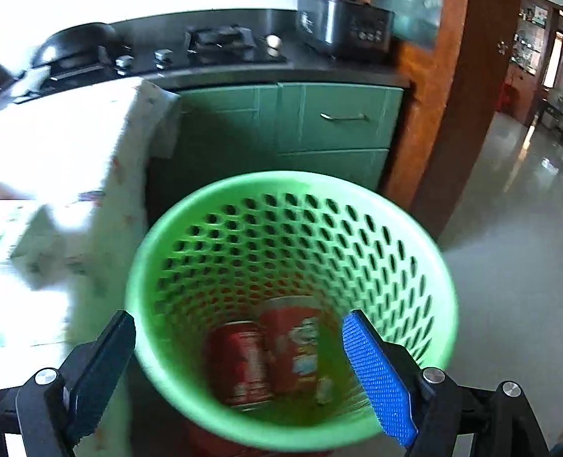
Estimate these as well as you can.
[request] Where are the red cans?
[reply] Inside the green basket
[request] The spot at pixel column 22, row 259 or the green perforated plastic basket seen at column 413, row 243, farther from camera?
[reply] green perforated plastic basket seen at column 413, row 243
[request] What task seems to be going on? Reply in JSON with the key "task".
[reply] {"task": "placing cans into or picking cans from a basket"}
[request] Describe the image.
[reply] A gripper is positioned over a green perforated plastic basket holding two red cans, in a kitchen with green cabinets and a stove on a dark countertop.
